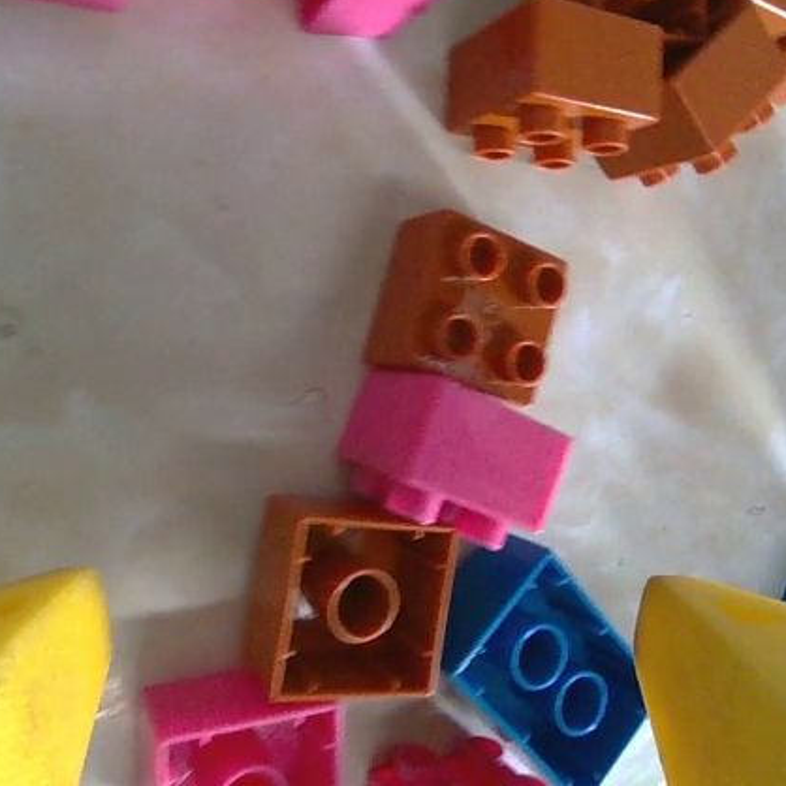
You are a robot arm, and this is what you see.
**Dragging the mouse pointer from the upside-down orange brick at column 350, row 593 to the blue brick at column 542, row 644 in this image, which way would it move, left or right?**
Right

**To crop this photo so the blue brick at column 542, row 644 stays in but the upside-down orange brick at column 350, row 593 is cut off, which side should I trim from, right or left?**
Left

